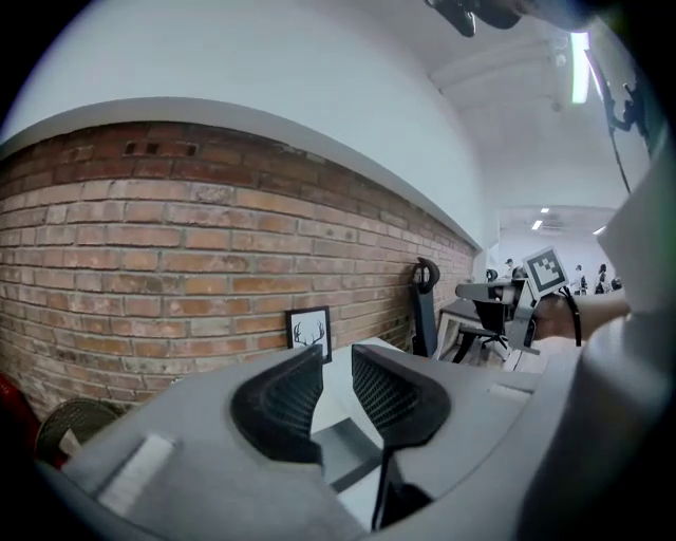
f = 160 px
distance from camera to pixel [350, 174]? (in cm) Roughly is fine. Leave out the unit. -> 56
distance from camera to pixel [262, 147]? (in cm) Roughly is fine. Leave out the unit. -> 38
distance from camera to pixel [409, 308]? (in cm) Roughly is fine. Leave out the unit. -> 91
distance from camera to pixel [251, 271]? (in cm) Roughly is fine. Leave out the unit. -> 41
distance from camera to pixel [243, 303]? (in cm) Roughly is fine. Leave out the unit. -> 40
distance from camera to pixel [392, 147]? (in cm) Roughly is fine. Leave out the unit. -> 48
